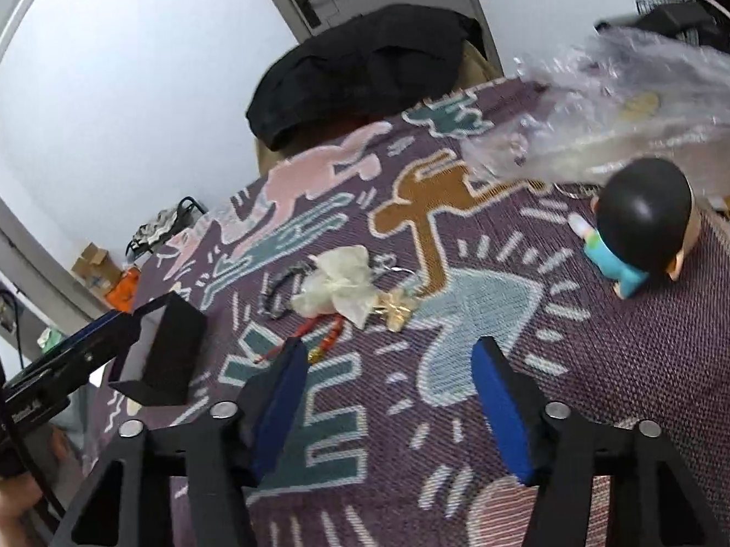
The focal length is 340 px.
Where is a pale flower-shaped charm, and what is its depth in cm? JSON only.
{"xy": [341, 283], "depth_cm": 27.1}
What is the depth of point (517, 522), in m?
0.124
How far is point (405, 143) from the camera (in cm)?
41.6
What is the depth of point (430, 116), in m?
0.422
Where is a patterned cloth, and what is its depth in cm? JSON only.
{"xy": [389, 490], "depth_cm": 16.4}
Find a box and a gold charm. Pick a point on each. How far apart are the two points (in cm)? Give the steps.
Box: at (103, 265), depth ~ 187.4 cm
Gold charm: at (395, 305), depth ~ 25.3 cm
Difference across the image ~ 214.1 cm
Depth difference = 187.4 - 25.3 = 162.1 cm
Total distance = sqrt(difference across the image**2 + depth difference**2) = sqrt(214.1**2 + 162.1**2) = 268.5 cm
